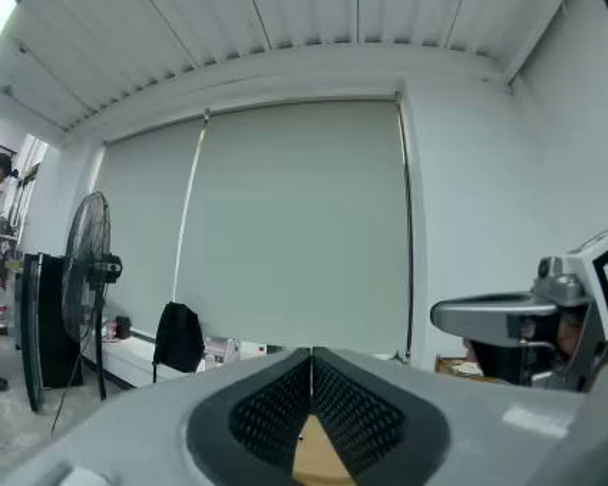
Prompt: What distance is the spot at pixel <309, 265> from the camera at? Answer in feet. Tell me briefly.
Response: About 4.9 ft from the camera.

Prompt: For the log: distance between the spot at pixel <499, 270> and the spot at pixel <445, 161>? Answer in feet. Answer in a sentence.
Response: They're about 2.5 ft apart.

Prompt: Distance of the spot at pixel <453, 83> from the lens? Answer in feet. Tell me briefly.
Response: Roughly 4.2 ft.

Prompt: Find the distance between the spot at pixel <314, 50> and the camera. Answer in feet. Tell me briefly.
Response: Approximately 4.9 ft.

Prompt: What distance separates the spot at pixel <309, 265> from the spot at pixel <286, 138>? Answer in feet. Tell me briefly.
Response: Somewhere around 3.5 ft.

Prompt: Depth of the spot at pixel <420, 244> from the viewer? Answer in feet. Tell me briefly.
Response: Around 4.1 ft.

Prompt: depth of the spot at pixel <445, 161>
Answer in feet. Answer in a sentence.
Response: The spot at pixel <445, 161> sits about 4.0 ft away.

